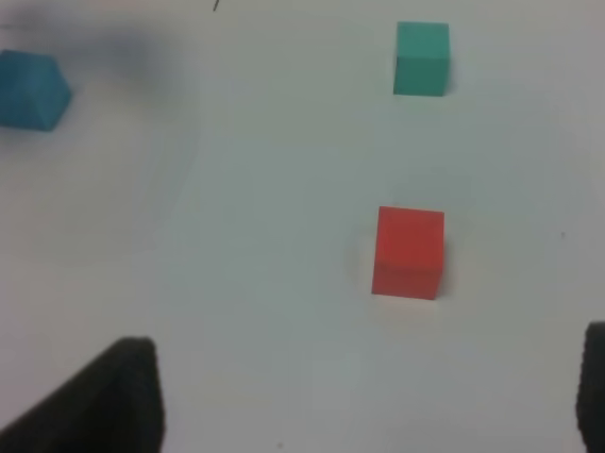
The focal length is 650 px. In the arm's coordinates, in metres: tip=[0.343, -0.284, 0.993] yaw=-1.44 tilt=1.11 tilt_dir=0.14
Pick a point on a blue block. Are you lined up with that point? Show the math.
Blue block: pixel (32, 89)
Going straight down, the gripper lands: below the picture
Gap right in the picture ≈ -0.213 m
Gap up in the picture ≈ 0.307 m
Picture right, in the arm's axes = (cos(yaw), sin(yaw)) = (cos(-1.44), sin(-1.44)) = (0.130, -0.991)
Picture up, in the arm's axes = (-sin(yaw), cos(yaw)) = (0.991, 0.130)
Move = gap right × picture right + gap up × picture up = -0.213 × (0.130, -0.991) + 0.307 × (0.991, 0.130) = (0.277, 0.251) m
New position = tip + move = (0.343, -0.284) + (0.277, 0.251) = (0.620, -0.033) m
Length of the move = √(0.277² + 0.251²) = 0.374 m
Lined up (within 0.02 m)? 0.374 ≥ 0.02, so no
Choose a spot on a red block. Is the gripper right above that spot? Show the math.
Red block: pixel (409, 251)
Going straight down, the gripper lands: below the picture
Gap right in the picture ≈ 0.041 m
Gap up in the picture ≈ 0.167 m
Picture right, in the arm's axes = (cos(yaw), sin(yaw)) = (cos(-1.44), sin(-1.44)) = (0.130, -0.991)
Picture up, in the arm's axes = (-sin(yaw), cos(yaw)) = (0.991, 0.130)
Move = gap right × picture right + gap up × picture up = 0.041 × (0.130, -0.991) + 0.167 × (0.991, 0.130) = (0.171, -0.019) m
New position = tip + move = (0.343, -0.284) + (0.171, -0.019) = (0.514, -0.303) m
Length of the move = √(0.171² + (-0.019)²) = 0.172 m
Lined up (within 0.02 m)? 0.172 ≥ 0.02, so no
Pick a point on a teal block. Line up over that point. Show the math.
Teal block: pixel (422, 59)
Going straight down, the gripper lands: below the picture
Gap right in the picture ≈ 0.067 m
Gap up in the picture ≈ 0.346 m
Picture right, in the arm's axes = (cos(yaw), sin(yaw)) = (cos(-1.44), sin(-1.44)) = (0.130, -0.991)
Picture up, in the arm's axes = (-sin(yaw), cos(yaw)) = (0.991, 0.130)
Move = gap right × picture right + gap up × picture up = 0.067 × (0.130, -0.991) + 0.346 × (0.991, 0.130) = (0.352, -0.021) m
New position = tip + move = (0.343, -0.284) + (0.352, -0.021) = (0.695, -0.305) m
Length of the move = √(0.352² + (-0.021)²) = 0.353 m
Lined up already (within 0.02 m)? 0.353 ≥ 0.02, so no
